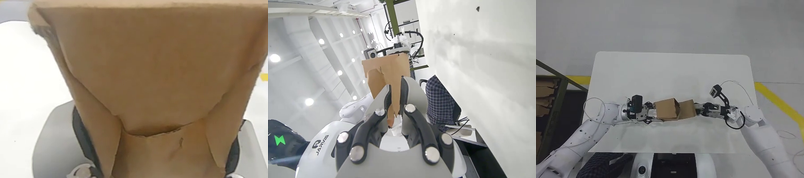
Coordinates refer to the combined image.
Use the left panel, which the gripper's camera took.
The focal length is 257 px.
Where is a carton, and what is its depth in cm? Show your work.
Pixel: (158, 42)
Edge pixels: (32, 3), (244, 111)
Size in pixels = √((244 - 32)² + (111 - 3)²) = 238 px
Actual size ≈ 7.2 cm
Depth = focal length × actual size / size in pixels = 257 × 7.2 / 238 = 7.8 cm
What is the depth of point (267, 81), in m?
1.616
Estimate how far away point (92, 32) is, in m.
0.069
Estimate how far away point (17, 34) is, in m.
0.571
